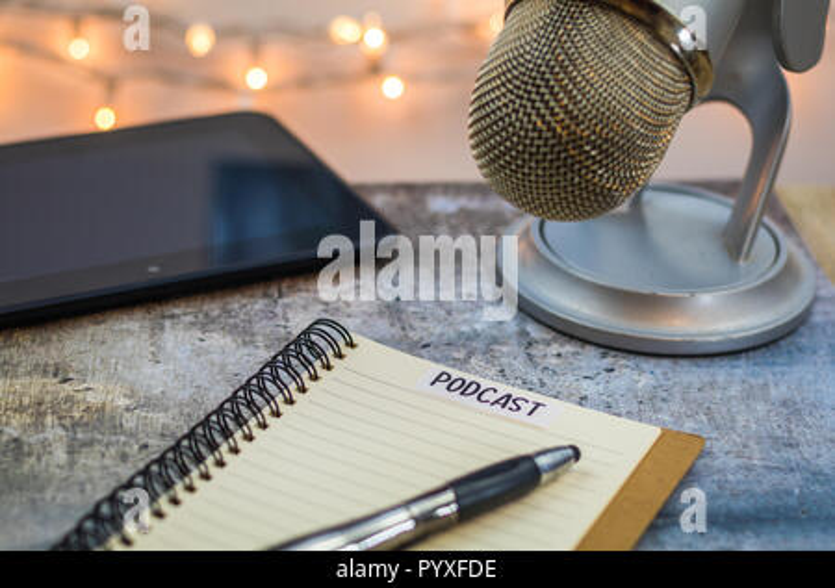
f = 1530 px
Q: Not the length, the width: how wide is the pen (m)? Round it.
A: 0.01
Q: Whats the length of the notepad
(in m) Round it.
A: 0.20
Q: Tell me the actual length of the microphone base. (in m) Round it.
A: 0.12
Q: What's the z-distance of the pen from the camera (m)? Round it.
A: 0.46
